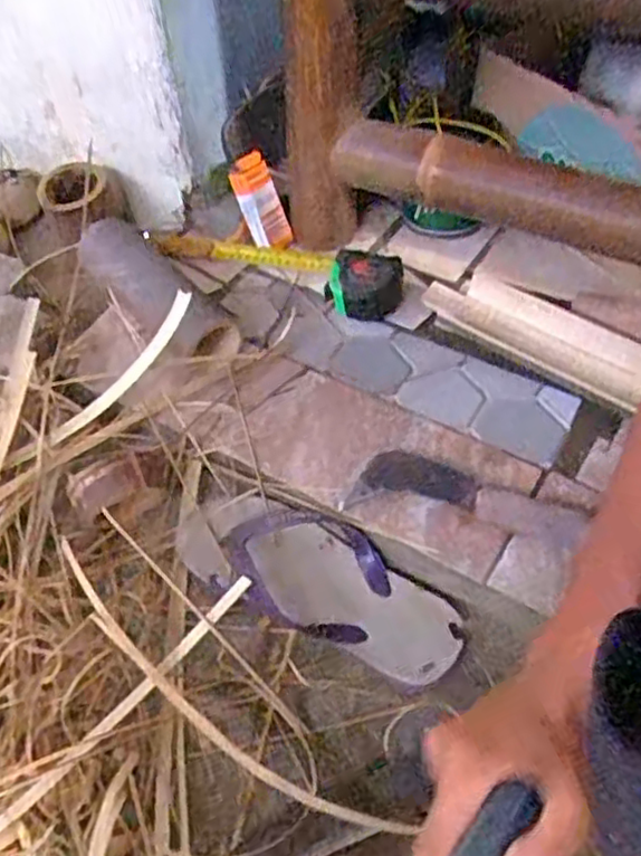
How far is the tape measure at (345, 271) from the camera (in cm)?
85.7
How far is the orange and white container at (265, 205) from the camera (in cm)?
86.6
